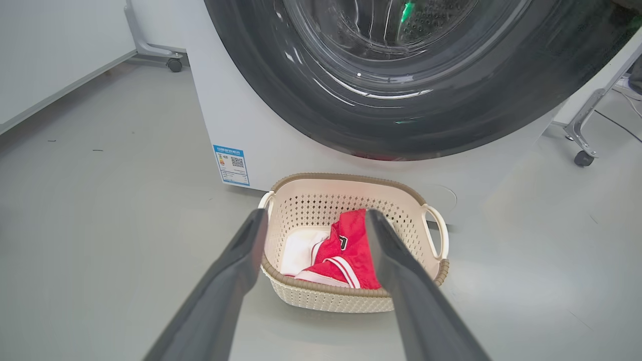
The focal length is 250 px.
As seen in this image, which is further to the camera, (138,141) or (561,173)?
(561,173)

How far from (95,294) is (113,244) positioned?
0.088m

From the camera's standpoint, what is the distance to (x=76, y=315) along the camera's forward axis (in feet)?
1.066

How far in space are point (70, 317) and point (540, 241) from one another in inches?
37.49

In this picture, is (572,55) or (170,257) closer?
(572,55)

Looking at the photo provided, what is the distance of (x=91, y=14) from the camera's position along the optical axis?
715 mm

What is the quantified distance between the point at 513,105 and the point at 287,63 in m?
0.314

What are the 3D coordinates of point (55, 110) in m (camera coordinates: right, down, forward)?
(-0.743, -0.227, 0.640)

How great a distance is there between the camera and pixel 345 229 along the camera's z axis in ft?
1.387

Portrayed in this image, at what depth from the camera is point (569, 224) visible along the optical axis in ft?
2.169

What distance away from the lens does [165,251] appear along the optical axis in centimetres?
42.2

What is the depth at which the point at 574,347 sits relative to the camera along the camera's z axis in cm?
42.9

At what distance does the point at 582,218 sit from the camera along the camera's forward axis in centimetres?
68.5

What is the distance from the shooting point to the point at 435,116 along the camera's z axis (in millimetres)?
349

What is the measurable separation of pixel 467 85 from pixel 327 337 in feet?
1.374

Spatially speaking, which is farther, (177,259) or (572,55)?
(177,259)

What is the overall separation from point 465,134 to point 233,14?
1.182ft

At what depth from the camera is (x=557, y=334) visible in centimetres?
44.3

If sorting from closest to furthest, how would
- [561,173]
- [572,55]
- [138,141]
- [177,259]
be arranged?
[572,55]
[177,259]
[138,141]
[561,173]

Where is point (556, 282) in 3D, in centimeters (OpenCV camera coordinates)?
(52.6, 20.4, 52.6)

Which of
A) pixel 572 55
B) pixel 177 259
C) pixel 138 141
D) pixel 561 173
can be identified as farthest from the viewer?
pixel 561 173

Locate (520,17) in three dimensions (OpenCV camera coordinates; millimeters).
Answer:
(231, -202, 271)

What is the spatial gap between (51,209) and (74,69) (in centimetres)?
57.3
